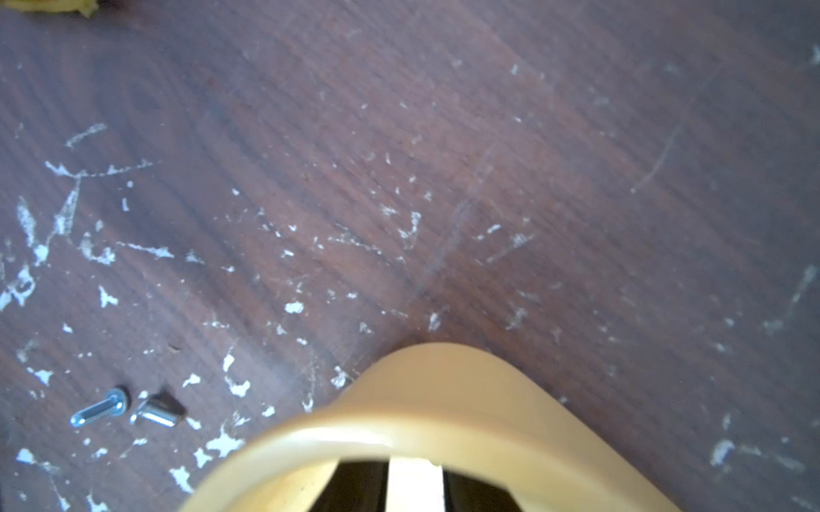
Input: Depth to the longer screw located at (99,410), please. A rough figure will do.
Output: 13cm
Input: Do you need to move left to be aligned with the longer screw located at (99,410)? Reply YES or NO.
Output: YES
